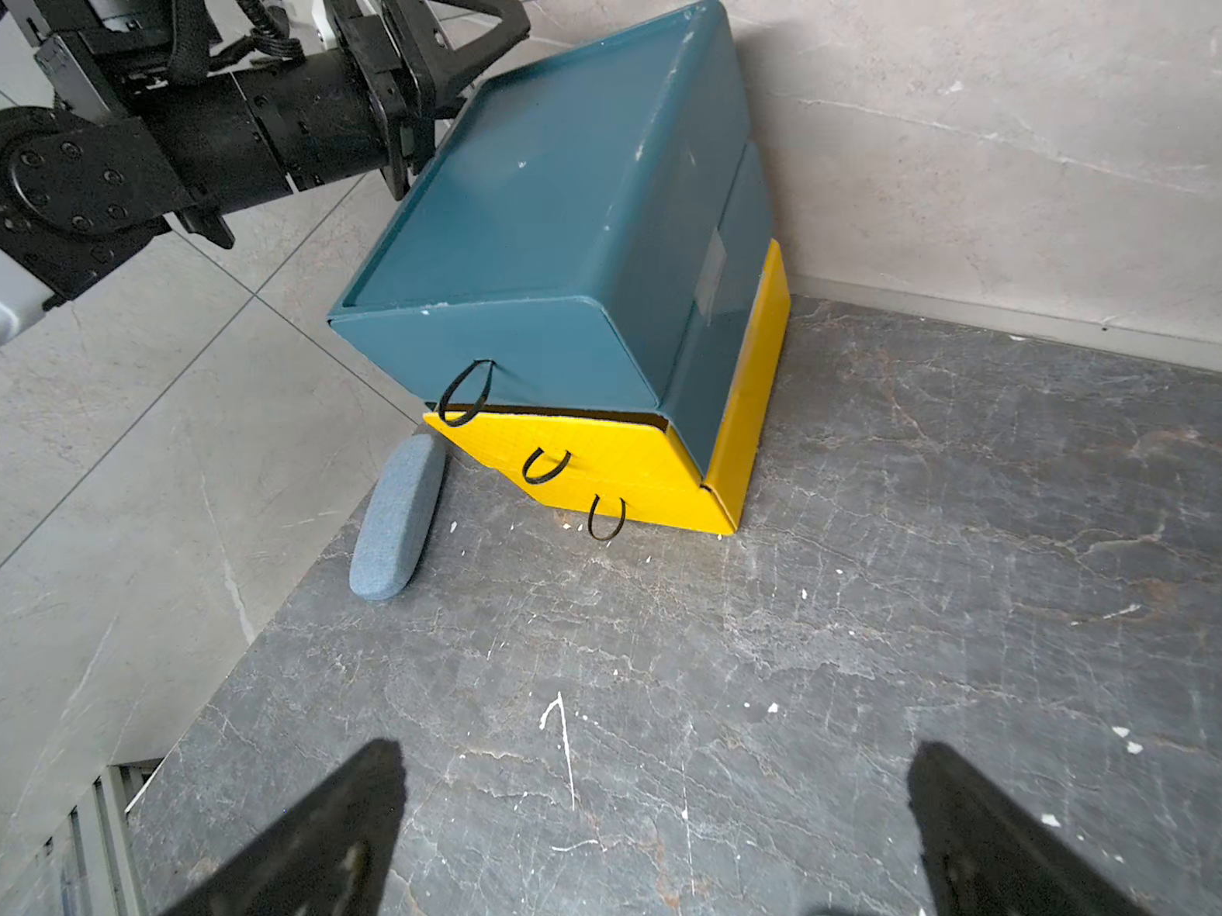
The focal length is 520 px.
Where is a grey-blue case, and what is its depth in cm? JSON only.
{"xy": [398, 517], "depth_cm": 48.1}
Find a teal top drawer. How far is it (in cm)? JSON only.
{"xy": [561, 211], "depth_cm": 24.7}
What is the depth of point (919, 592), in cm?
31.7
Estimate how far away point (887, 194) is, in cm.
37.9
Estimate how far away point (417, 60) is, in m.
0.266
